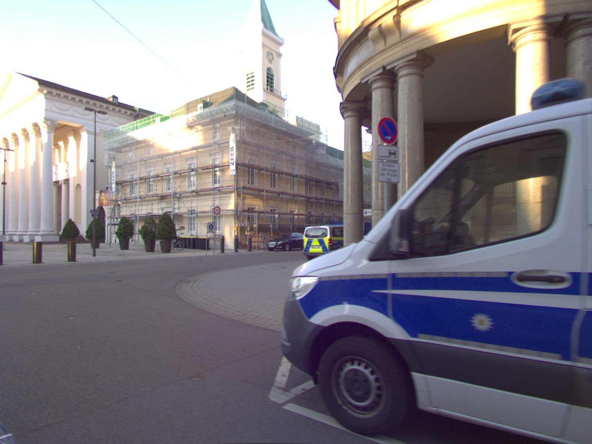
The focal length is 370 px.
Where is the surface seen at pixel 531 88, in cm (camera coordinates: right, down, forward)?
(151, -84, 251)

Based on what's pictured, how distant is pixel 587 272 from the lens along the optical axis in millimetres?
2126

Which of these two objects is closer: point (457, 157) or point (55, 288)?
point (457, 157)

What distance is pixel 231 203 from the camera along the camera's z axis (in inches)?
1279

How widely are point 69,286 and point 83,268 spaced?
5571 millimetres

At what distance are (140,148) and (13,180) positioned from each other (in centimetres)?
2461

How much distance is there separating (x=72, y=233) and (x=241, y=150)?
20954 millimetres

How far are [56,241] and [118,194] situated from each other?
9.53 meters

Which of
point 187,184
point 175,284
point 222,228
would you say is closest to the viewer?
point 175,284

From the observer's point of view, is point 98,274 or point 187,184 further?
point 187,184

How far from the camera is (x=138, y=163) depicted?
3949 centimetres

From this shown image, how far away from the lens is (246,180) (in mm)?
33692

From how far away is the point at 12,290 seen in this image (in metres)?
9.24

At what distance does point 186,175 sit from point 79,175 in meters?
22.7

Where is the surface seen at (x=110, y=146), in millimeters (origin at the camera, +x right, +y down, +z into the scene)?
(-21776, -8599, 41641)

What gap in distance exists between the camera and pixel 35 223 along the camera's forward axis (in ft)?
149

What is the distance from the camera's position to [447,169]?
8.58 feet

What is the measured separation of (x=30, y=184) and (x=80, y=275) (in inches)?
1816

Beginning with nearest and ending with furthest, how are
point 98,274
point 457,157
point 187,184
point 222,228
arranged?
1. point 457,157
2. point 98,274
3. point 222,228
4. point 187,184

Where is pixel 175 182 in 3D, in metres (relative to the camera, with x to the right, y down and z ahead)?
(-12.35, -3.90, 37.04)

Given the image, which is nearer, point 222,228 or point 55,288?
point 55,288

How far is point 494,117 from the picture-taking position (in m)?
2.50

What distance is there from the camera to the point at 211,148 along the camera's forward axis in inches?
1331
